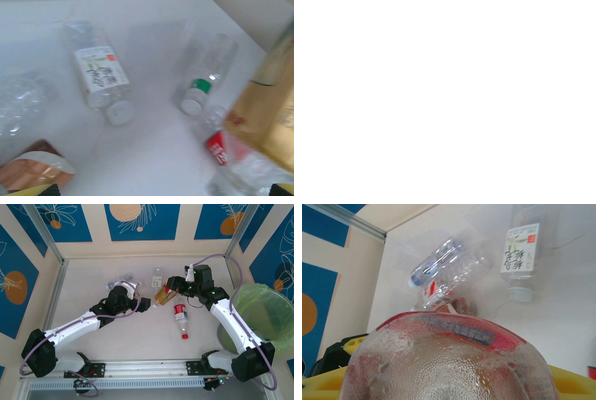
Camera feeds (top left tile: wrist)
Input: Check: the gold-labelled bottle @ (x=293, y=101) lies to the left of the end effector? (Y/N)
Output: N.
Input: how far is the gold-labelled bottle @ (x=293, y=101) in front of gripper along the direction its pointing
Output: 35mm.
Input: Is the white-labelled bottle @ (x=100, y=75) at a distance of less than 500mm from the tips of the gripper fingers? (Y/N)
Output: Y.
